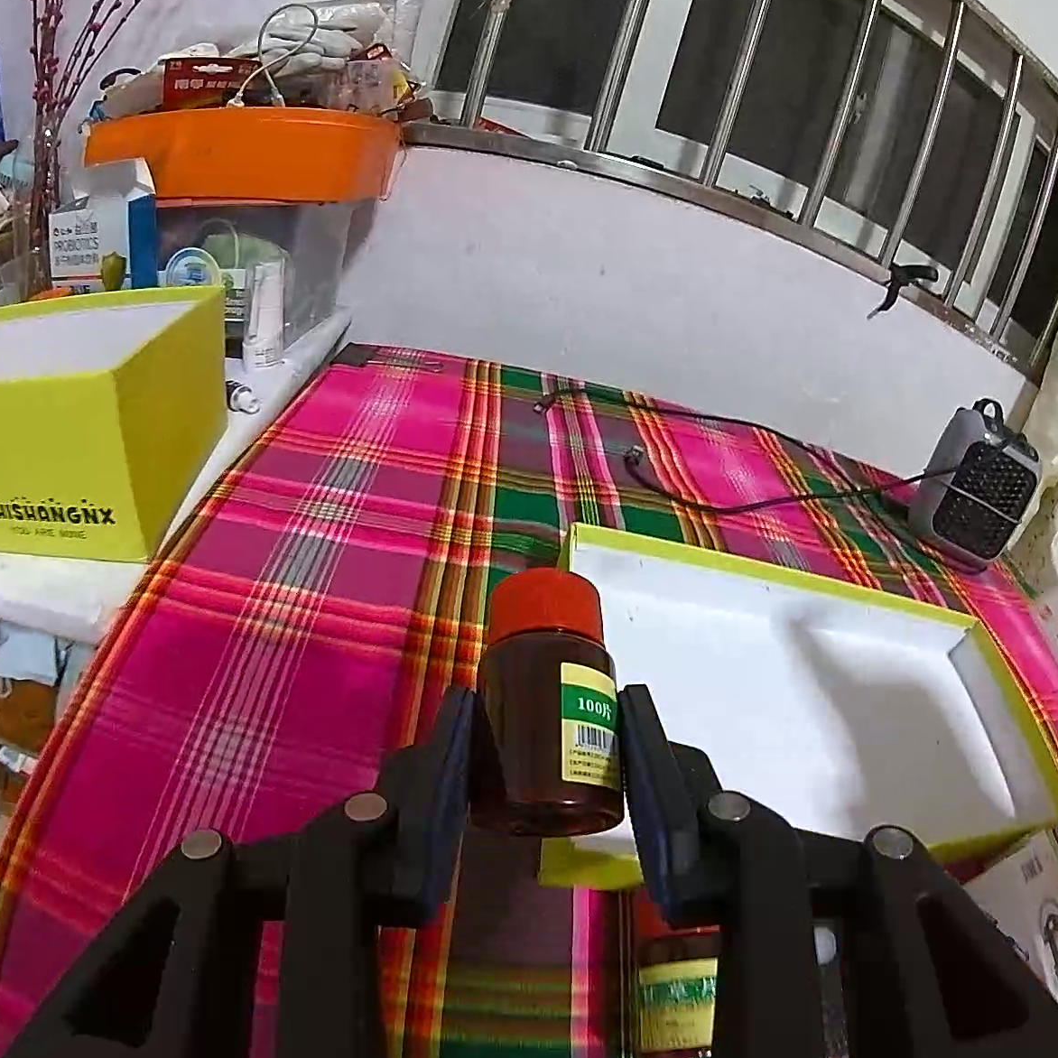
[request] How much is the width of the brown bottle at pixel x=544, y=779 in meters? No need to be exact.
[reply] 0.03 m
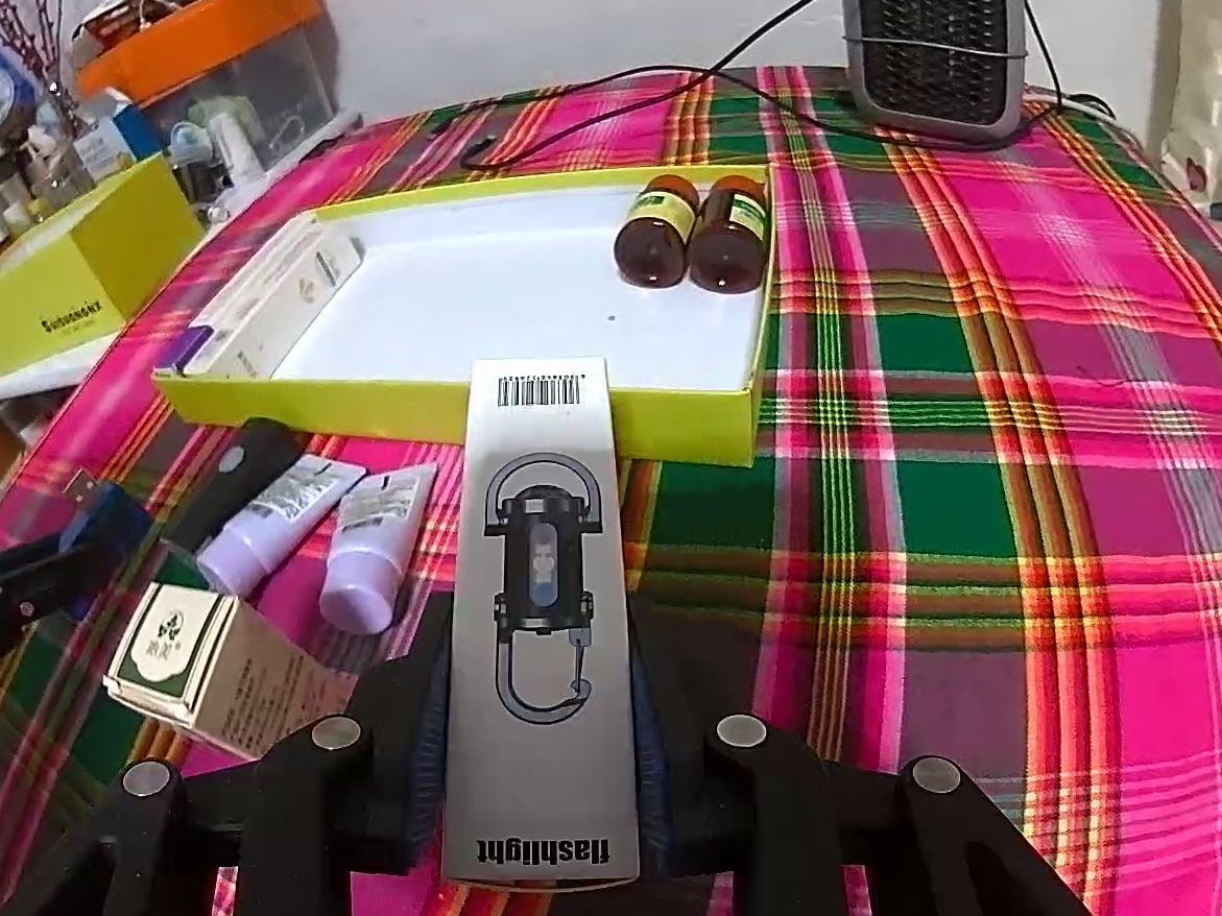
[request] How much is the width of the white flashlight box at pixel x=542, y=781 in meters? No need to be exact.
[reply] 0.03 m
